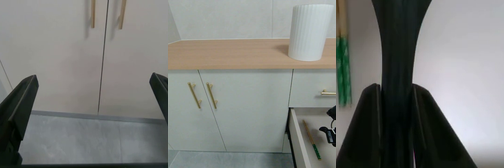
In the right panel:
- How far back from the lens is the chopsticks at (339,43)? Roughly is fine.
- about 9 inches
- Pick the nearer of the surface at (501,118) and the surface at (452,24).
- the surface at (452,24)
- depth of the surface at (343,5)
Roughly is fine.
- about 9 inches
